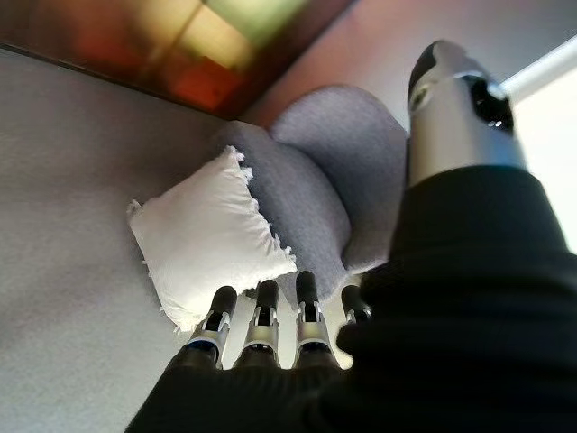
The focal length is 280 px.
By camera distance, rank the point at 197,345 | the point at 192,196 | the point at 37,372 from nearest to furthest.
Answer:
the point at 197,345 → the point at 37,372 → the point at 192,196

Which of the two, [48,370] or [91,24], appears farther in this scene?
[91,24]

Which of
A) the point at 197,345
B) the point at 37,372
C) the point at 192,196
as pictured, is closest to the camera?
the point at 197,345

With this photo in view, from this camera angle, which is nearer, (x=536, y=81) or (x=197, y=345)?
(x=197, y=345)

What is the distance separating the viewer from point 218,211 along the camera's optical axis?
2.318 feet

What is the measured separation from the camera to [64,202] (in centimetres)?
69.6

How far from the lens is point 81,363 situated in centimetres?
56.9

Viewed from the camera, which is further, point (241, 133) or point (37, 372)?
point (241, 133)

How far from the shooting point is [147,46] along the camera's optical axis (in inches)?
39.52

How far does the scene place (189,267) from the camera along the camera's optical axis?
0.708 m

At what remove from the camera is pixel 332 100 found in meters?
0.989

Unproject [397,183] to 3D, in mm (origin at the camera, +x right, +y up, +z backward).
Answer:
(464, 166, -1168)

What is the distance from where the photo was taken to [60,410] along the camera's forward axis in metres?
0.513

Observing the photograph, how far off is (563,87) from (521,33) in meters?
0.628

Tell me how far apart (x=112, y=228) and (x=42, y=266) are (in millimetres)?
184

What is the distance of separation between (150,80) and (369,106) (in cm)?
89.5

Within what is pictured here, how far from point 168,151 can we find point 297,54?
2.812 feet

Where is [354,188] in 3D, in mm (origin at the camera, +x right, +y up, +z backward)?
(304, 152, -1235)

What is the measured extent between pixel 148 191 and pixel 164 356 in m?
0.507

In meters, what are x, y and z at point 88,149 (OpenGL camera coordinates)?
(-0.583, 0.218, -0.820)

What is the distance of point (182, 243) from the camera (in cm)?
71.1

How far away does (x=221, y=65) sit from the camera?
4.079ft

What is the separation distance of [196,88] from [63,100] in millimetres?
578
